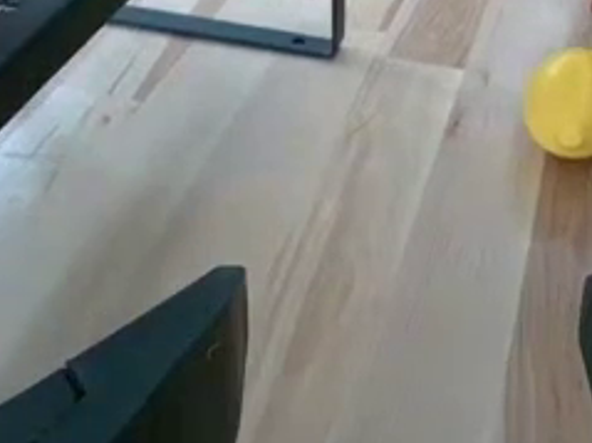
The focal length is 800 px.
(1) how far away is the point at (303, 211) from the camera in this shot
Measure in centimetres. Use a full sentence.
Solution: Along the camera's viewing axis, the point at (303, 211) is 31.2 centimetres out.
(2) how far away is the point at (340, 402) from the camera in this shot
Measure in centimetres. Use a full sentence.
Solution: Along the camera's viewing axis, the point at (340, 402) is 25.2 centimetres out.
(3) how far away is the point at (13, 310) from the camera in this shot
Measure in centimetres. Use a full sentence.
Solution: Along the camera's viewing axis, the point at (13, 310) is 28.4 centimetres out.
